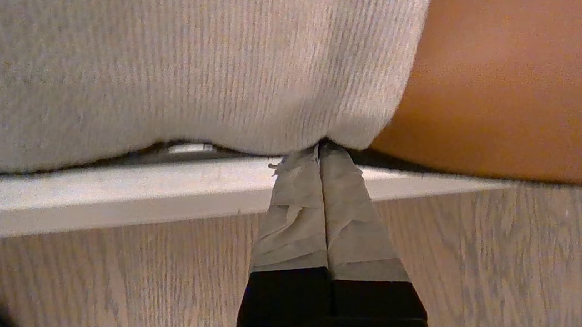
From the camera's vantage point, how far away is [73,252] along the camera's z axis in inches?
9.29

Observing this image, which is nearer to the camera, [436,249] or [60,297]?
[60,297]

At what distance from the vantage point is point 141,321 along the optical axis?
24.7cm

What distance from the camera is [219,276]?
26.1 centimetres

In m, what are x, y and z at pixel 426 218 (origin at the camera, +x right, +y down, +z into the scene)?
(0.112, 0.046, 0.305)

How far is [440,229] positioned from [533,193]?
101 millimetres

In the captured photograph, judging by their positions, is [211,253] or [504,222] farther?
[504,222]

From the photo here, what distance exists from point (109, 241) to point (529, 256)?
353 millimetres

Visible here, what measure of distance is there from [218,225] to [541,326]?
0.308 metres

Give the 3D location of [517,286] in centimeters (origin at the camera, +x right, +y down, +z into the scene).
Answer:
(20.2, 11.1, 32.8)

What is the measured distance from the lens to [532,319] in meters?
0.331

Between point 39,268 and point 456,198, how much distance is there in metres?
0.320

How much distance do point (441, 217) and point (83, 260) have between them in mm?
277

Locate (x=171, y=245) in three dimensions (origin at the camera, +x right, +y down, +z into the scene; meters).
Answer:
(-0.085, 0.058, 0.252)

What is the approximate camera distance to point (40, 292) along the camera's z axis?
231mm

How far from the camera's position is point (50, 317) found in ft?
0.762

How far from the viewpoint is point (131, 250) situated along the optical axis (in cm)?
24.6

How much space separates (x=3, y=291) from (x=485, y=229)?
369mm

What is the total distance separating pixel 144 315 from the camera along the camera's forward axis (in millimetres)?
247

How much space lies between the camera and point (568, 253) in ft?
1.124

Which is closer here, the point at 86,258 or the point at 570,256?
the point at 86,258
